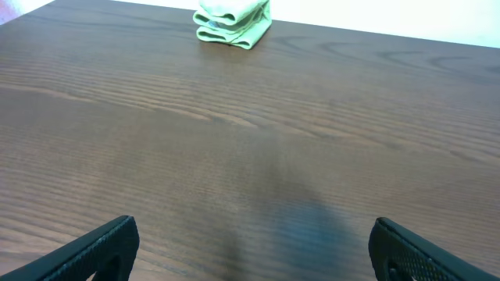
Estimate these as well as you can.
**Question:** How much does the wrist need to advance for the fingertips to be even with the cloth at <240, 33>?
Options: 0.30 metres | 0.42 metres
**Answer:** 0.42 metres

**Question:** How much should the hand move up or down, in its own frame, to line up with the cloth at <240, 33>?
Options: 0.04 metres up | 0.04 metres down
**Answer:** 0.04 metres up

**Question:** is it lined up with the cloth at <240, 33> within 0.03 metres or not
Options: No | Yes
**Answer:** No

